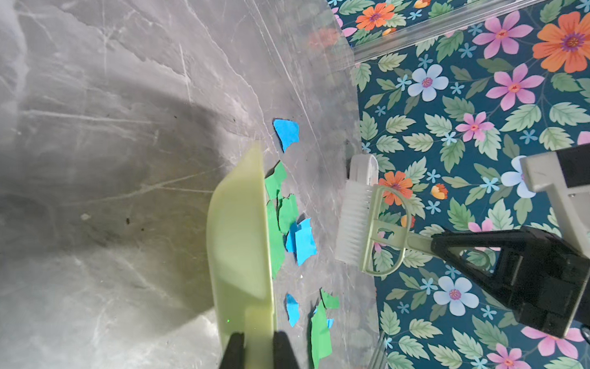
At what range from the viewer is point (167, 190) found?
6.44 inches

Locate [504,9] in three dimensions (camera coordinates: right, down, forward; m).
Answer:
(0.471, -0.371, 0.701)

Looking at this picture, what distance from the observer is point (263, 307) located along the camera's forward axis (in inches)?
4.15

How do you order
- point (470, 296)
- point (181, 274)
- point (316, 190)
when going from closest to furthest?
point (181, 274) < point (316, 190) < point (470, 296)

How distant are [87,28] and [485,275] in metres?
0.38

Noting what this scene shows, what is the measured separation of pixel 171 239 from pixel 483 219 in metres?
0.75

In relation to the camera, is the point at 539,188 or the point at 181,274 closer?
the point at 181,274

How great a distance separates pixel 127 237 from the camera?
135mm

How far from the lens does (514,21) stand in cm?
70.3

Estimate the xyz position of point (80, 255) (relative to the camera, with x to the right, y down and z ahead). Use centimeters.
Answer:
(-9.9, 3.1, 11.4)

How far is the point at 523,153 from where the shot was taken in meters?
0.68

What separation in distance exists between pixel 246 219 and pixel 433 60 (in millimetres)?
821

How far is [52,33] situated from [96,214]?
0.264ft

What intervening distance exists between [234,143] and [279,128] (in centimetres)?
9.0

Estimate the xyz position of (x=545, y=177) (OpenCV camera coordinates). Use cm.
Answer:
(21.6, -0.5, 26.9)

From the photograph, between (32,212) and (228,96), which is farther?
(228,96)

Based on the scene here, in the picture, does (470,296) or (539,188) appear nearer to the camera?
(539,188)

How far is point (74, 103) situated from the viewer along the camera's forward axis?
11.9 centimetres

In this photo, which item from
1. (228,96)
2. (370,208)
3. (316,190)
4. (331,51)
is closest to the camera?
(228,96)

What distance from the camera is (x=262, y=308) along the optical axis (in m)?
0.10

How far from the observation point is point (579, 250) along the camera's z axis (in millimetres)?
256

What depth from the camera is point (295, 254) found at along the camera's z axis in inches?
12.69

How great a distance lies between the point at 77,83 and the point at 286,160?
22.5 cm
